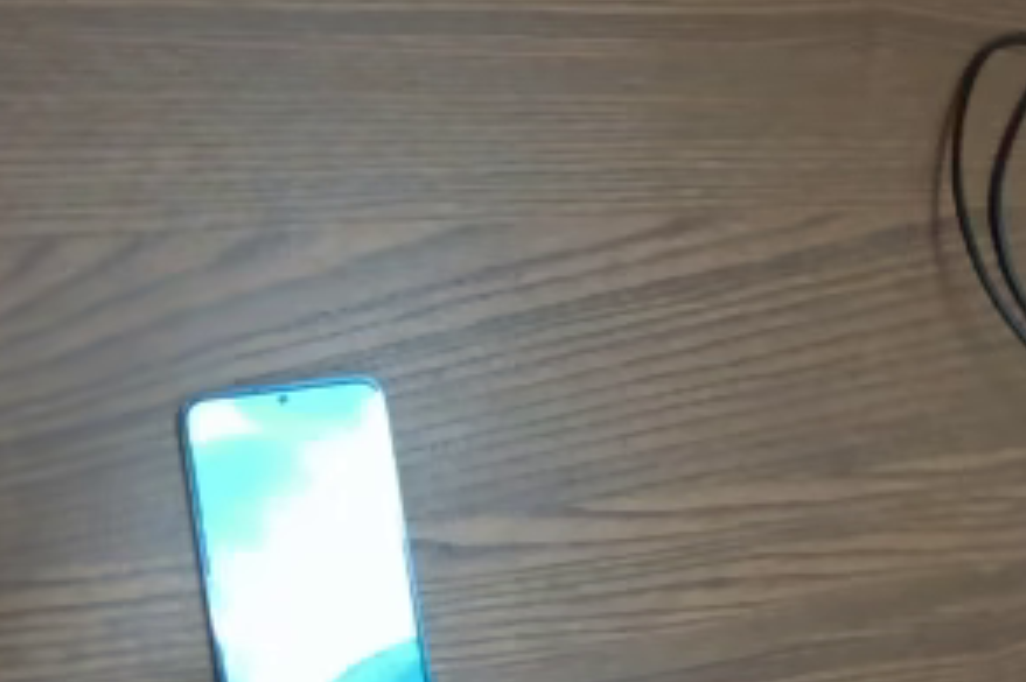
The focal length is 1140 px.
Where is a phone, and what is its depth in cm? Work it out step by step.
Pixel: (292, 459)
Edges: (207, 616), (415, 585)
Size in pixels = √((415 − 207)² + (616 − 585)²) = 210 px
True size ≈ 7.6 cm
Distance from the camera = focal length × true size ÷ size in pixels = 1140 × 7.6 ÷ 210 = 41.3 cm
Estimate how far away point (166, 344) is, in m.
0.423
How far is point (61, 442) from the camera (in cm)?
40.6
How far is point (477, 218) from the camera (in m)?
0.471
